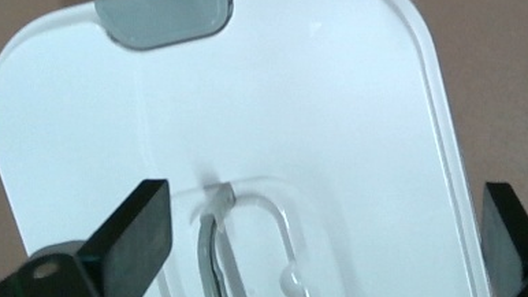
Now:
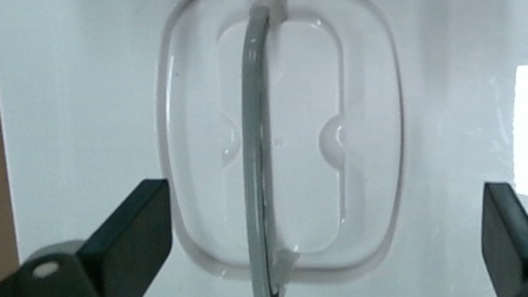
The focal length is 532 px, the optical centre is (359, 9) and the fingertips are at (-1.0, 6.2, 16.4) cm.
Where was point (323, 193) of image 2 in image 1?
out of view
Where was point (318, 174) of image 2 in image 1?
out of view
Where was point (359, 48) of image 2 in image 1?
[294, 212]
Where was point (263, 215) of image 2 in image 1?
out of view
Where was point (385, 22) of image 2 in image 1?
[305, 193]
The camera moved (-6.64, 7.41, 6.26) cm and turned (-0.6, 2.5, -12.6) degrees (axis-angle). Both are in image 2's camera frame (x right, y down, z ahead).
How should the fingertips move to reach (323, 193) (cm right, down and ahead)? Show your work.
Same point in image 1: out of view, so can't triangulate
Depth: about 21.4 cm
Right of the camera = (x - centre x) * depth / focal length = (323 - 359) * 21.4 / 532 = -1.4 cm
Down from the camera = (y - centre y) * depth / focal length = (193 - 9) * 21.4 / 532 = 7.4 cm
From the fingertips = (right, down, depth) - fingertips = (-1.4, 7.4, 21.4) - (-1.0, 6.2, 16.4) = (-0.4, 1.2, 5.0) cm
If I closed now, would that point be between the fingertips? no
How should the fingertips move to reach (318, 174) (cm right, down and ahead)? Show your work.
Same point in image 1: out of view, so can't triangulate
Depth: about 21.3 cm
Right of the camera = (x - centre x) * depth / focal length = (318 - 359) * 21.3 / 532 = -1.6 cm
Down from the camera = (y - centre y) * depth / focal length = (174 - 9) * 21.3 / 532 = 6.6 cm
From the fingertips = (right, down, depth) - fingertips = (-1.6, 6.6, 21.3) - (-1.0, 6.2, 16.4) = (-0.6, 0.4, 4.9) cm
If I closed now, would that point be between the fingertips? no
